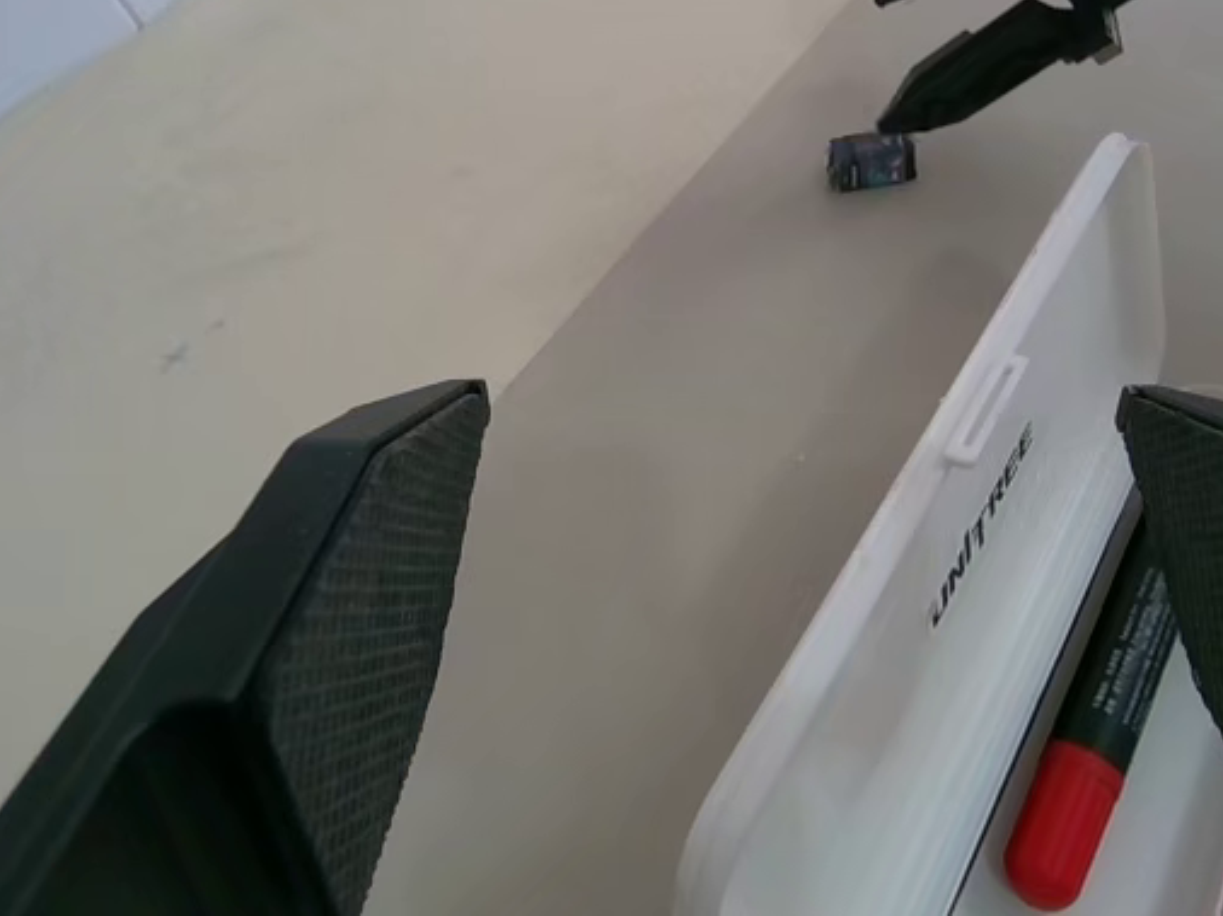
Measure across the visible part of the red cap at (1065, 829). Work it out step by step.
Physical size ~ 1.7 cm
Edge pixels: (1020, 812), (1099, 842)
Size in the image = sqrt((1099 - 1020)**2 + (842 - 812)**2) = 85 px
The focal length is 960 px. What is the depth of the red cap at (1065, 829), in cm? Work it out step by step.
Distance = focal length * physical size / size in the image = 960 * 1.7 / 85 = 19.2 cm
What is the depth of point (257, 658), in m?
0.06
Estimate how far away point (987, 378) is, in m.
0.20
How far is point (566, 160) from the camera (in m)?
0.41
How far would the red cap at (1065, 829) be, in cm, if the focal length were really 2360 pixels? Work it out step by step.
Distance = focal length * physical size / size in the image = 2360 * 1.7 / 85 = 47.2 cm
